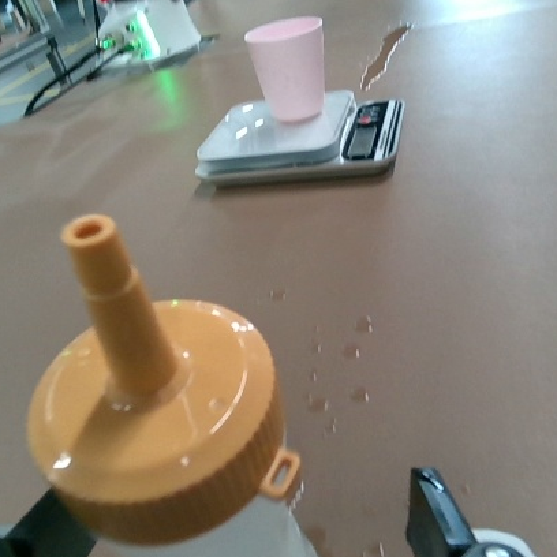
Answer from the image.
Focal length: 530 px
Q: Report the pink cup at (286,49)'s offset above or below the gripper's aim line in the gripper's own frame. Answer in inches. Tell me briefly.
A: You'd move 9.3 in up.
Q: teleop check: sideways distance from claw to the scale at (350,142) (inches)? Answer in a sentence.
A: In the left-right direction, the scale at (350,142) is displaced from the claw by 2.7 in right.
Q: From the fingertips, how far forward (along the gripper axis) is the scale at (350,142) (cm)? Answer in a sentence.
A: Projected onto the approach axis, the distance from the fingertips to the scale at (350,142) comes to 36.9 cm.
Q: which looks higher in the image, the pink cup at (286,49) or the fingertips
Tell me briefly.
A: In the image, the pink cup at (286,49) appears higher than the fingertips.
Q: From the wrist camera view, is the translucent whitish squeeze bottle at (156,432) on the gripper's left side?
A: Yes.
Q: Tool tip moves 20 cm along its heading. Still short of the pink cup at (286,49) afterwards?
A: Yes.
